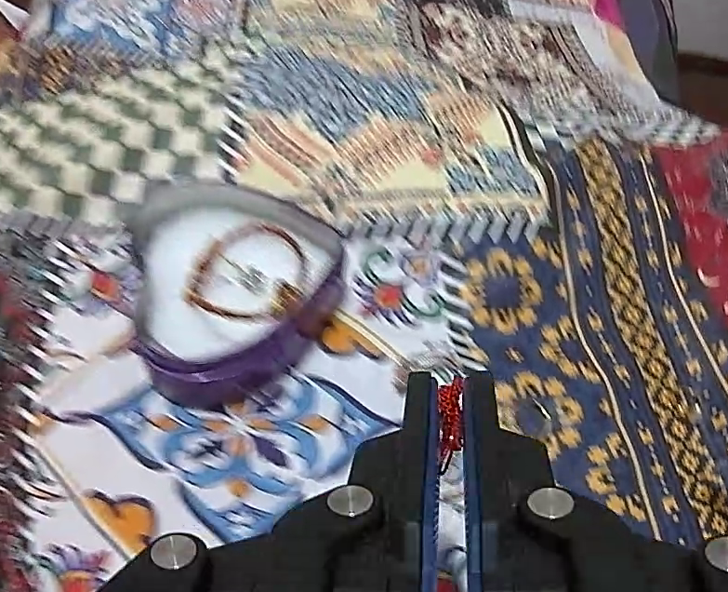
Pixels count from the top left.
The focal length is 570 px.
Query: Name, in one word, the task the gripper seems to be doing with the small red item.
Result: Sorting
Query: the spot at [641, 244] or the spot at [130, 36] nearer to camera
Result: spot at [641, 244]
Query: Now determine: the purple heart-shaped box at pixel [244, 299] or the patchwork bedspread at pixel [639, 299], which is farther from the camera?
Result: patchwork bedspread
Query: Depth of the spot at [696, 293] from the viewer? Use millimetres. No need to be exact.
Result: 294
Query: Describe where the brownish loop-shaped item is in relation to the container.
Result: The brownish loop is inside the open purple container.
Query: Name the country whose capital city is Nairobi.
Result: Kenya
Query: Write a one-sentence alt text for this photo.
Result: A black gripper holds a small red beaded or braided item above a colourful patchwork cloth, near an open purple container.
